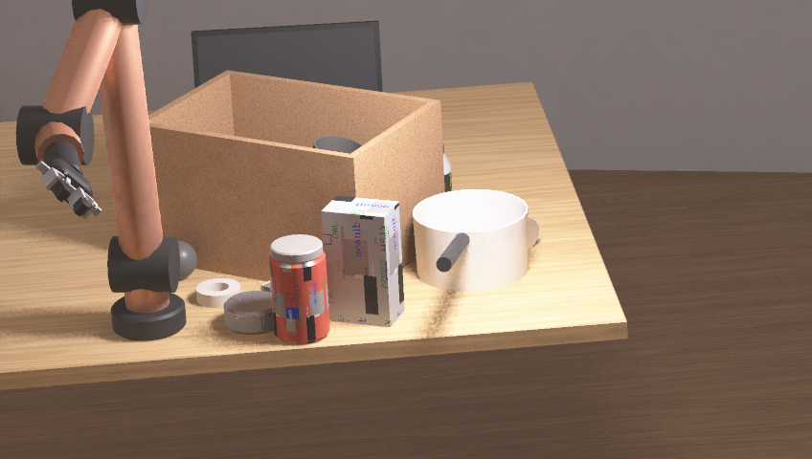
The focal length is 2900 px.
Q: Is the pot near (471, 240) nearer than 9.9 m to the camera or not? Answer in JSON.
A: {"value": true}
Q: Depth comparison between the box near (363, 260) and the point at (709, 290): which is farther? Answer in JSON.
A: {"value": "point at (709, 290)"}
Q: Depth of the point at (593, 205) minus depth of the point at (374, 313)? (Unit: meters) Answer in JSON.
A: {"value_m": 2.41}
Q: So how far away from us is the point at (413, 148) in this picture? (Unit: meters) Answer in JSON.
A: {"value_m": 4.29}
Q: Checking: how far is the jar near (299, 289) from my camera right now? (Unit: meters) Answer in JSON.
A: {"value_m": 4.05}
